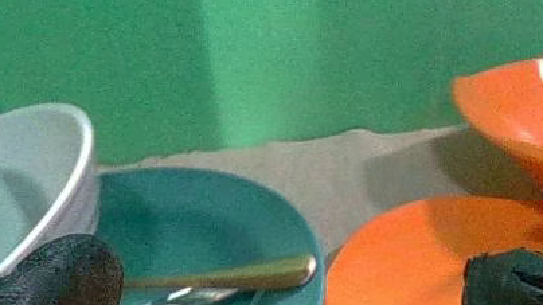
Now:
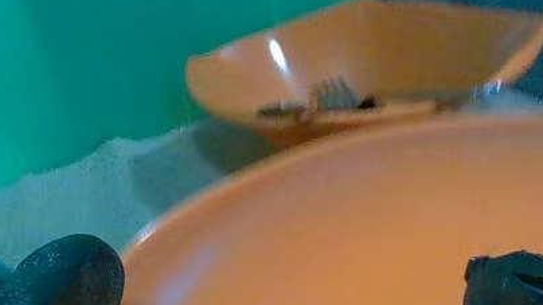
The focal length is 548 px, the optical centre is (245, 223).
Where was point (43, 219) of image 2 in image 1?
[284, 183]
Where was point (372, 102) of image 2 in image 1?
out of view
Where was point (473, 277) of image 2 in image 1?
on the gripper
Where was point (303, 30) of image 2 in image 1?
out of view
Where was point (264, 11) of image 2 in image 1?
out of view
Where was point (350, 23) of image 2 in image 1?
out of view
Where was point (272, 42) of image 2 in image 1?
out of view
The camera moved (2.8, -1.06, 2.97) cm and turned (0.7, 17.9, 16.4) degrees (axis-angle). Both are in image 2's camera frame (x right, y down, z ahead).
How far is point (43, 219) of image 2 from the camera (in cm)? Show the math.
Same point in image 1: (284, 183)
Lens distortion: small
Without the rotation = (284, 183) rotated by (-0.7, -17.9, -16.4) degrees = (100, 204)
Disparity in x = 100 - 43 = 57 px
Pixels from centre = 100 - 245 = -145 px
Depth = (focal length × move right - pixels from centre × move ahead) / disparity = (548 × 2.8 - (-145) × 2.97) / 57 = (1534.4 - (-430.65)) / 57 = 1965.05 / 57 = 34.5 cm
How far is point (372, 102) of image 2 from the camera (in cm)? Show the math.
Same point in image 1: out of view, so can't triangulate
Depth ≈ 35.8 cm
